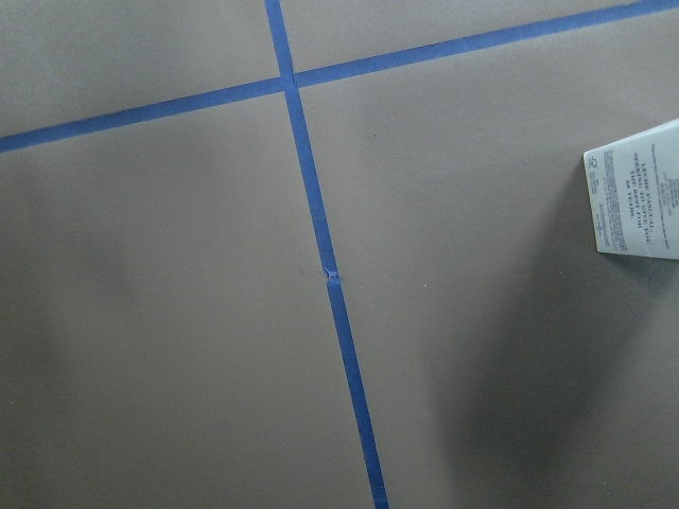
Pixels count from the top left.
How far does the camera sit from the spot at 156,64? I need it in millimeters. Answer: About 329 millimetres.
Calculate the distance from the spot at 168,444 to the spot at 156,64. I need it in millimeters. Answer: They're about 261 millimetres apart.
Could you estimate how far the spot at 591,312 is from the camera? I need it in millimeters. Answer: The spot at 591,312 sits about 343 millimetres away.
